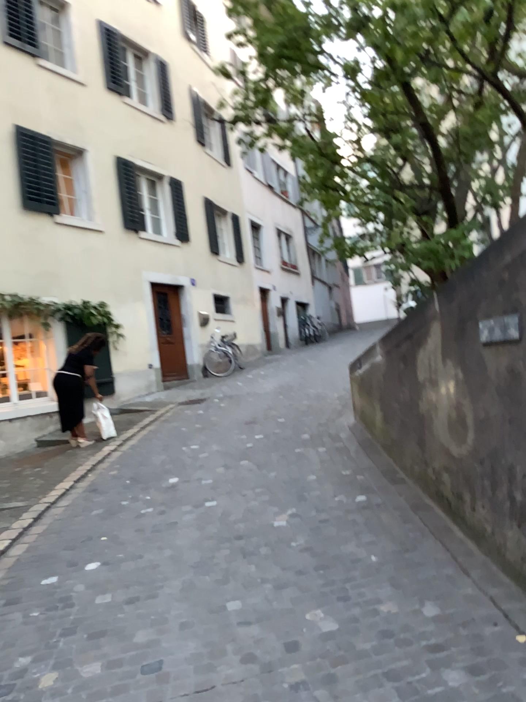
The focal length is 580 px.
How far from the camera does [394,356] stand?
478 centimetres

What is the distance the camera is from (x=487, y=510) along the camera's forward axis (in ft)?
10.1

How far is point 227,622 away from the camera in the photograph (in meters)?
2.85

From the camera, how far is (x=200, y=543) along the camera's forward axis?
3.90 metres

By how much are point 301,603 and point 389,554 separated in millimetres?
656

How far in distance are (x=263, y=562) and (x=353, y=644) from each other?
105cm

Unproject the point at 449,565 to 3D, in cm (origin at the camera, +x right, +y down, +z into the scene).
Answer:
(100, 118, 308)

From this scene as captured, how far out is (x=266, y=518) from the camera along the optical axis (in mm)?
4156

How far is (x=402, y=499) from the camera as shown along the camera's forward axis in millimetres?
4078

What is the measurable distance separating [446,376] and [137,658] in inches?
91.7

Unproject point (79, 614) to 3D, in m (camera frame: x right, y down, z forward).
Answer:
(-1.00, 1.48, 3.17)

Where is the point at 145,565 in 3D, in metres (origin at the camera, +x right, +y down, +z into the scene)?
(-0.74, 1.41, 3.69)

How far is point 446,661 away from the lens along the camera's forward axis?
7.57 ft

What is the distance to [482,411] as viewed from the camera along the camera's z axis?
3.08m

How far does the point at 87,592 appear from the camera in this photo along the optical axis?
3422 mm
